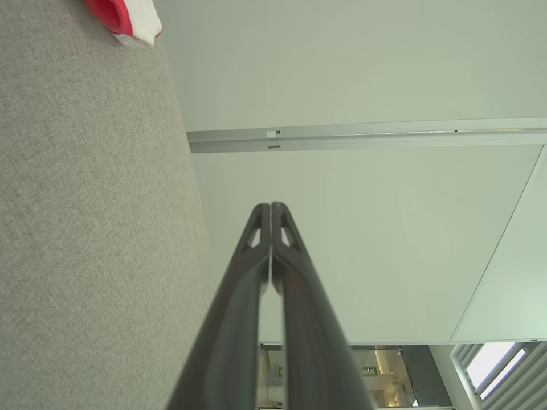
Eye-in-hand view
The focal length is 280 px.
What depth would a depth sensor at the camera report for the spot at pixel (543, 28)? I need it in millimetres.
approx. 574 millimeters
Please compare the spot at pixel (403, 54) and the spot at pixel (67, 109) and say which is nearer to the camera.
the spot at pixel (67, 109)
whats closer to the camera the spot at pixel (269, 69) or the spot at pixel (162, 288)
the spot at pixel (162, 288)
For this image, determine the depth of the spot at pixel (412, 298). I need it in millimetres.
approx. 1070 millimeters
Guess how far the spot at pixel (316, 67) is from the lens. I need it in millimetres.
approx. 648 millimeters
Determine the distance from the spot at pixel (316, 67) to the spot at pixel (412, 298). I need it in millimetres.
approx. 902 millimeters
